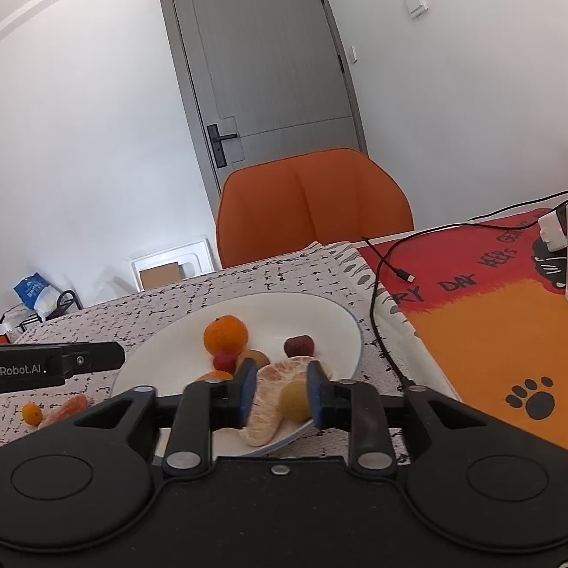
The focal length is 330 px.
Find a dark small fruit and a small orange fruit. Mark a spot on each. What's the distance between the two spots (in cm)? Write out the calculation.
Dark small fruit: at (301, 346), depth ~ 26.2 cm
Small orange fruit: at (226, 334), depth ~ 28.7 cm
Gap in the image plane ~ 6.6 cm
Depth gap = 28.7 - 26.2 = 2.5 cm
Distance = sqrt(gap in the image plane**2 + depth gap**2) = sqrt(6.6**2 + 2.5**2) = 7.1 cm
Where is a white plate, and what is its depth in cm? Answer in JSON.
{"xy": [172, 358], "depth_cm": 29.6}
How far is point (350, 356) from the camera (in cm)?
22.0
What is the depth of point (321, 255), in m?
0.488
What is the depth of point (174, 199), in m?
1.640
